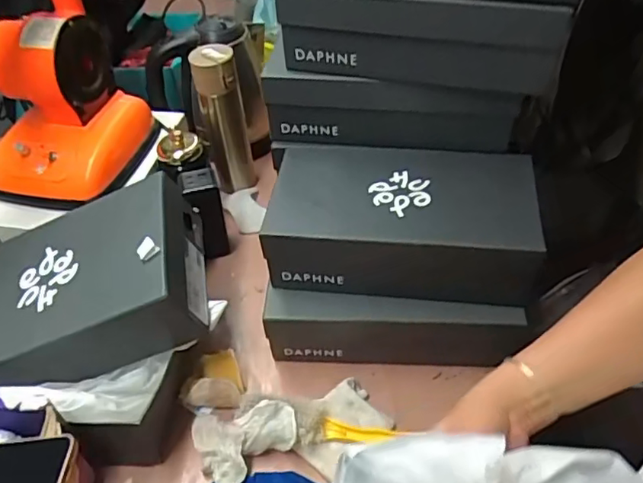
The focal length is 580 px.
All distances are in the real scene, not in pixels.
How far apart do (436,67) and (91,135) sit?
47.4 centimetres

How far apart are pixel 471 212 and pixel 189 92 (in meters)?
0.495

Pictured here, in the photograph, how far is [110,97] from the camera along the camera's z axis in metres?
0.838

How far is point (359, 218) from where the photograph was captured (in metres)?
0.632

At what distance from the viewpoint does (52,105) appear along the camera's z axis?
30.03 inches

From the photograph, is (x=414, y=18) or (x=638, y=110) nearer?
(x=414, y=18)

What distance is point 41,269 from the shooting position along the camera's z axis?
638mm

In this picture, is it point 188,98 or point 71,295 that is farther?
point 188,98

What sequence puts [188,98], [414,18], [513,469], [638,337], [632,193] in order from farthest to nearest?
[632,193] > [188,98] > [414,18] > [638,337] > [513,469]

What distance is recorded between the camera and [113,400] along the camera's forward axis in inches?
23.75

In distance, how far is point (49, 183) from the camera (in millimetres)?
752

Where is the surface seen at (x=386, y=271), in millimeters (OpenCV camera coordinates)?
(73, 34, 648)

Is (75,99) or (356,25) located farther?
(75,99)

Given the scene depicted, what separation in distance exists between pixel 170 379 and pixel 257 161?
492 millimetres

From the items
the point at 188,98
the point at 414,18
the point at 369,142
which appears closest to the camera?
the point at 414,18

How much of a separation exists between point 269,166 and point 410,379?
1.488ft

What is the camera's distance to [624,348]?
43.8 cm

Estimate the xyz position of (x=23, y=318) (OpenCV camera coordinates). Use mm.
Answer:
(-319, 82, 606)

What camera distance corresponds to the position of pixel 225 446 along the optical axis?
2.016 feet

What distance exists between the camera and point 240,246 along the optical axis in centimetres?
87.5

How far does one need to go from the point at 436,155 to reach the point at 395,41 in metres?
0.153

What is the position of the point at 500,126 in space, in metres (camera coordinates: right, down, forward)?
(0.205, -0.131, 0.671)

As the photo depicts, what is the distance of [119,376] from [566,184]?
31.78 inches
